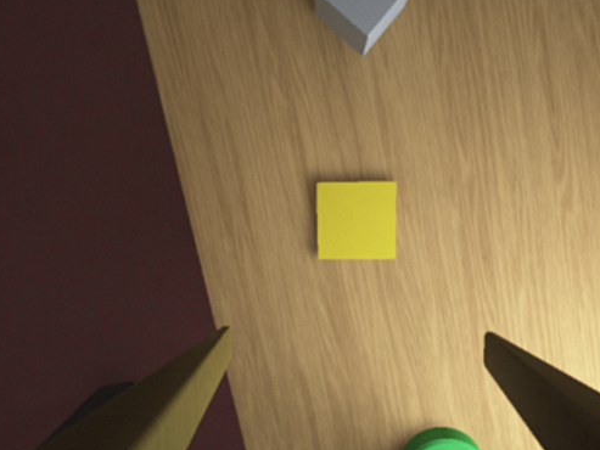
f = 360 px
In camera coordinates, the tile at (357, 220) has a depth of 1.2 feet.
The depth at the point at (188, 342) is 4.7 feet.
From the camera's viewpoint, the closer of the point at (94, 281) and the point at (304, 366) is the point at (304, 366).
The 3D distance between the point at (491, 328) and the tile at (357, 220) comes to 0.6 feet.
Of the point at (125, 230) and the point at (491, 328), the camera is closer to the point at (491, 328).
The distance from the camera to the point at (41, 195) is 4.5 feet.
